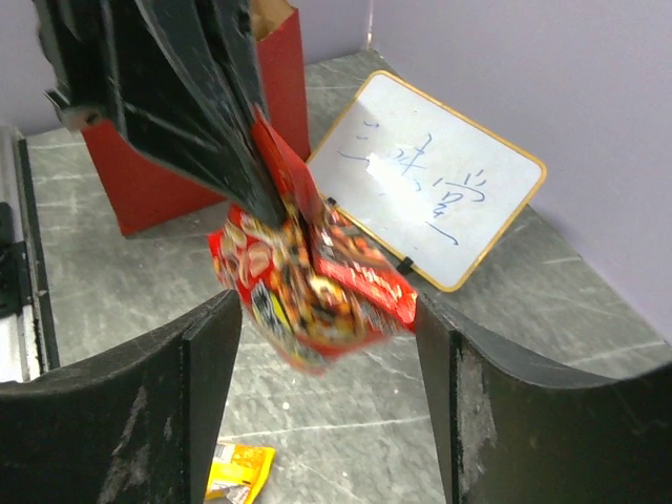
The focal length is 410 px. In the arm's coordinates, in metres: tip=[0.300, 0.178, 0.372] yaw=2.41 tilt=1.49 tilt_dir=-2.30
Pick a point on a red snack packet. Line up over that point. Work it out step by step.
Red snack packet: at (326, 296)
Where the gripper would land: (334, 307)
Error right in the image ≈ -0.003 m
Error up in the image ≈ 0.004 m
Image right, in the arm's axes = (cos(yaw), sin(yaw)) = (cos(2.41), sin(2.41)) = (-0.744, 0.668)
Image up, in the arm's axes = (-sin(yaw), cos(yaw)) = (-0.668, -0.744)
Move = error right × image right + error up × image up = -0.003 × (-0.744, 0.668) + 0.004 × (-0.668, -0.744) = (0.000, -0.005) m
Goal = tip + move = (0.300, 0.178) + (0.000, -0.005) = (0.300, 0.173) m
Distance to move = √(0.000² + (-0.005)²) = 0.005 m
Lined up before the move (within 0.02 m)? 0.005 < 0.02, so yes
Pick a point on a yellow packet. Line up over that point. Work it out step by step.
Yellow packet: at (242, 467)
Where the gripper would land: (334, 307)
Error right in the image ≈ -0.086 m
Error up in the image ≈ -0.015 m
Image right, in the arm's axes = (cos(yaw), sin(yaw)) = (cos(2.41), sin(2.41)) = (-0.744, 0.668)
Image up, in the arm's axes = (-sin(yaw), cos(yaw)) = (-0.668, -0.744)
Move = error right × image right + error up × image up = -0.086 × (-0.744, 0.668) + (-0.015) × (-0.668, -0.744) = (0.074, -0.046) m
Goal = tip + move = (0.300, 0.178) + (0.074, -0.046) = (0.374, 0.132) m
Distance to move = √(0.074² + (-0.046)²) = 0.087 m
Lined up before the move (within 0.02 m)? 0.087 ≥ 0.02, so no
